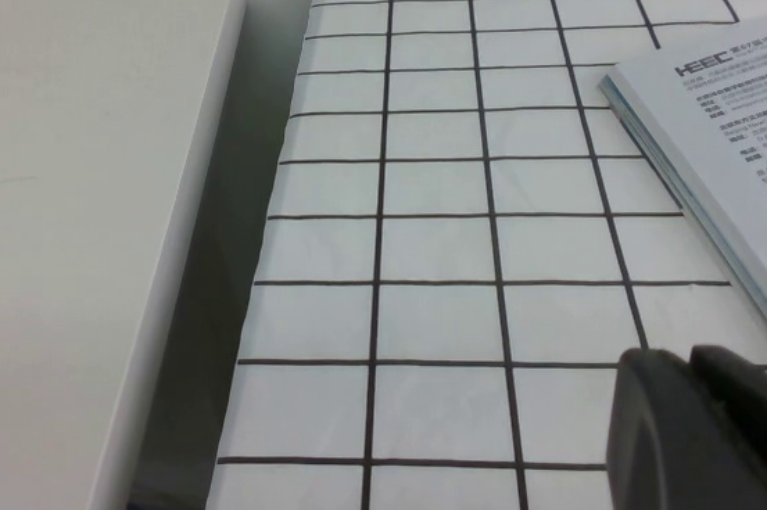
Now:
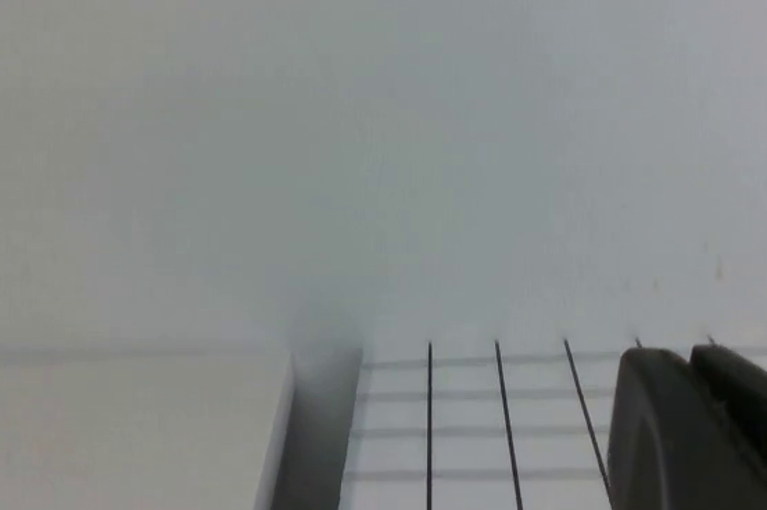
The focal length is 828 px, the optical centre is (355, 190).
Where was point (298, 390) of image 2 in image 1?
[251, 2]
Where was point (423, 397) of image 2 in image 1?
[384, 2]
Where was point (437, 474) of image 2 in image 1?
[396, 72]
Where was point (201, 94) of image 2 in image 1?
out of view
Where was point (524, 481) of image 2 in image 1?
[486, 77]
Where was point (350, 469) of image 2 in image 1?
[304, 67]
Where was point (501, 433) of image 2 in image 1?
[464, 34]
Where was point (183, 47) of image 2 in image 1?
out of view
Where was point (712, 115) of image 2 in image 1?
out of view
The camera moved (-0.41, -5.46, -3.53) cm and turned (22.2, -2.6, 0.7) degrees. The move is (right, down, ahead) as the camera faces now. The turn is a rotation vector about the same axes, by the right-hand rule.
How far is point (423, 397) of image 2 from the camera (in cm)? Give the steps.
In image 1: (384, 2)
Lens distortion: small
Without the rotation = (384, 2) rotated by (-22.2, 2.6, -0.7) degrees = (421, 327)
Parallax in y = 327 - 397 = -70 px
Pixels from centre = 327 - 190 = 137 px
Depth = (focal length * move down - pixels from centre * move ahead) / parallax = (828 * (-5.46) - 137 * (-3.53)) / (-70) = (-4520.88 - (-483.61)) / (-70) = -4037.27 / (-70) = 57.7 cm
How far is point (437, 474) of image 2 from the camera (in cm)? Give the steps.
In image 1: (396, 72)
Lens distortion: small
Without the rotation = (396, 72) rotated by (-22.2, 2.6, -0.7) degrees = (436, 397)
Parallax in y = 397 - 474 = -77 px
Pixels from centre = 397 - 190 = 207 px
Depth = (focal length * move down - pixels from centre * move ahead) / parallax = (828 * (-5.46) - 207 * (-3.53)) / (-77) = (-4520.88 - (-730.71)) / (-77) = -3790.17 / (-77) = 49.2 cm
